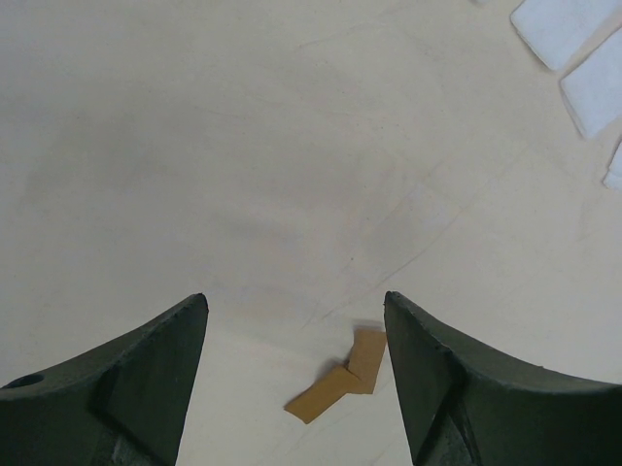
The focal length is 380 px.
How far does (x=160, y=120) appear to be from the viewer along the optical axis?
0.22m

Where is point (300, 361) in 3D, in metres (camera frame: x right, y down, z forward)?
(-0.012, 0.093, 0.279)

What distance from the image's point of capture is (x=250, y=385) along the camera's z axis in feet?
0.92

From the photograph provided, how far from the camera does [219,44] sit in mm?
218

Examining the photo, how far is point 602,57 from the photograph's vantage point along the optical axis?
24.7cm

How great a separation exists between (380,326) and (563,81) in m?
0.21

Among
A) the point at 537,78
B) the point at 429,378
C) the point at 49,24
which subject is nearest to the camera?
the point at 429,378

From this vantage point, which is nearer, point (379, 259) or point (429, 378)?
point (429, 378)

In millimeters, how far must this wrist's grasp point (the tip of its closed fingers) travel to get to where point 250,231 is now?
111

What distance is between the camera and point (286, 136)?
23.7 cm

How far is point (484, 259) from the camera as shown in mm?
278

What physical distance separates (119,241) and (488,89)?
0.26 m

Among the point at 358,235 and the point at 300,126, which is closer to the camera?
the point at 300,126

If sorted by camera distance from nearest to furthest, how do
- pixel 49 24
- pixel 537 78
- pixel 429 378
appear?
pixel 429 378
pixel 49 24
pixel 537 78

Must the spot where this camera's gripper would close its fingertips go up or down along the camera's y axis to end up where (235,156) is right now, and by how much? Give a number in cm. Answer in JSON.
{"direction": "up", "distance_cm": 7.4}

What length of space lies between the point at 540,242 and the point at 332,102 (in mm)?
185

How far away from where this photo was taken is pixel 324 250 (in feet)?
0.85

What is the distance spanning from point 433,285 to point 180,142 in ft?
0.65

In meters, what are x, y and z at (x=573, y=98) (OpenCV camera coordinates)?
(0.173, -0.093, 0.252)

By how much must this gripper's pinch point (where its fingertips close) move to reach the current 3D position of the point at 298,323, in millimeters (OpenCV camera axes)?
(-5, 38, 123)

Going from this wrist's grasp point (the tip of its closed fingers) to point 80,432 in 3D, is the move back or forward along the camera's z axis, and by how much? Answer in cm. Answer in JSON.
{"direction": "back", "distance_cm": 8.2}

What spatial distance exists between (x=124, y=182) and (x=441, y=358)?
0.21 m

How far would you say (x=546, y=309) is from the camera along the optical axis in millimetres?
296

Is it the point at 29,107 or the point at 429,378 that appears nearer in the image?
the point at 429,378

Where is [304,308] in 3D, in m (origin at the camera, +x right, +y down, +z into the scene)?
(-0.009, 0.051, 0.269)

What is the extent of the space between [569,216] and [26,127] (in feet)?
1.19

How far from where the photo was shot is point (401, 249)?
267mm
